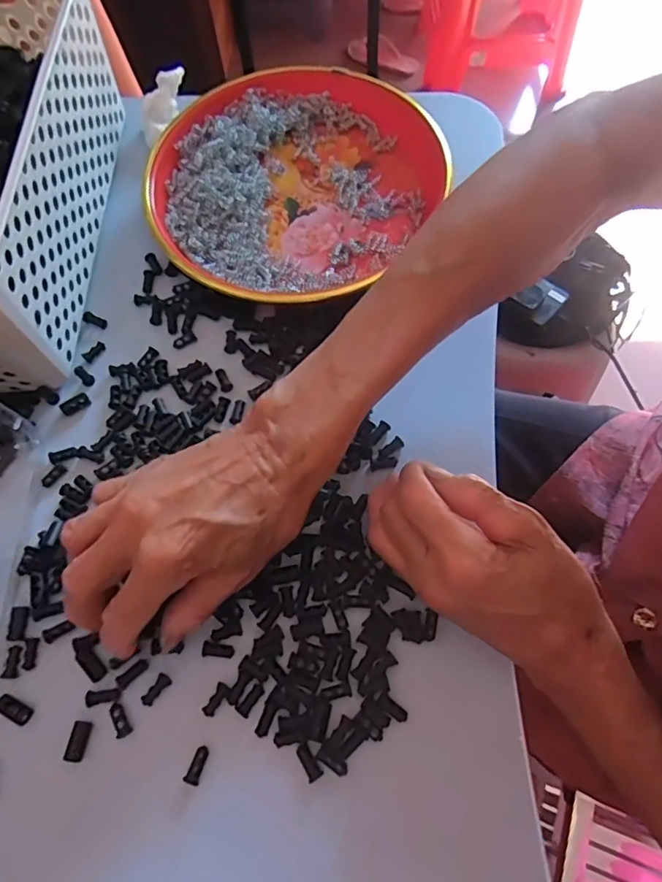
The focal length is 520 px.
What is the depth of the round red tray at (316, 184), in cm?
39.2
